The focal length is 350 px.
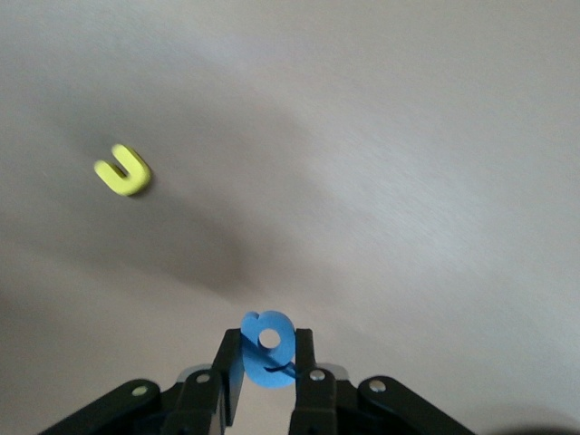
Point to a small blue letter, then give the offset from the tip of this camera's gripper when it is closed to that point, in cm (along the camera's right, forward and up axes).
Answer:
(266, 349), offset (0.0, -1.7, 0.5)

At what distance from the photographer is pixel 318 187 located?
0.692 ft

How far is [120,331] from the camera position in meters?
0.224

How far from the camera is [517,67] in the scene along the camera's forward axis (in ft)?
0.662

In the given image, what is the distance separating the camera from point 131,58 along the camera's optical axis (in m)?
0.196

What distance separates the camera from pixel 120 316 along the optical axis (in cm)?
22.3

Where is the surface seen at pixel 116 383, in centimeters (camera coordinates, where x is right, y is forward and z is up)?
(-11.7, 23.1, -11.0)

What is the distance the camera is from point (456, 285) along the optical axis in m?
0.225

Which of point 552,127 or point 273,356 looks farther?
point 552,127

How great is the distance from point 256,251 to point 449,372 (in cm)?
15.5

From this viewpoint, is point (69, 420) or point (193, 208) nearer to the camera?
point (69, 420)

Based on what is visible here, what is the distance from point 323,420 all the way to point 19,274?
0.720 feet

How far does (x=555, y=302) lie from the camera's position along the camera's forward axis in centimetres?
22.9

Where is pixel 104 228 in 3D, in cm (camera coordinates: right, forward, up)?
(-11.4, 21.2, -0.6)

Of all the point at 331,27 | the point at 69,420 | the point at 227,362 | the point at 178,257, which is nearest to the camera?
the point at 69,420

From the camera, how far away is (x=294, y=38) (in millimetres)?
196

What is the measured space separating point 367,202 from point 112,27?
6.91 inches

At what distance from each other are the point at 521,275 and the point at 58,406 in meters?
0.318
